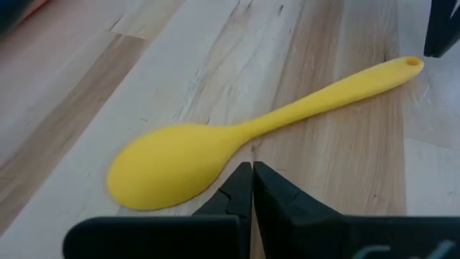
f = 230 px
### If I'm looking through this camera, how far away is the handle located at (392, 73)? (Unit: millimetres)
Close to 142 mm.

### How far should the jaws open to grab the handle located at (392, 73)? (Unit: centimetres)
The handle located at (392, 73): about 1.3 cm.

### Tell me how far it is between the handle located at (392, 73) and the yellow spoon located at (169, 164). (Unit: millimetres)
Just about 142 mm.

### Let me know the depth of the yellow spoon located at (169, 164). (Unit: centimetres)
I'd say 11.3 cm.

